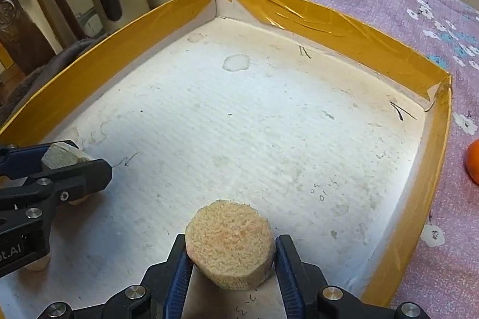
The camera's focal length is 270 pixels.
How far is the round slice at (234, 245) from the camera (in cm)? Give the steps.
True size ~ 3.5 cm
Endpoints: (186, 245), (274, 245)
Size in the image = 274 - 186 = 88 px
Depth = focal length * true size / size in the image = 270 * 3.5 / 88 = 10.7 cm
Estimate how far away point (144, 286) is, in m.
0.08
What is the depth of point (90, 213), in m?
0.15
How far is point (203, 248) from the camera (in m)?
0.10
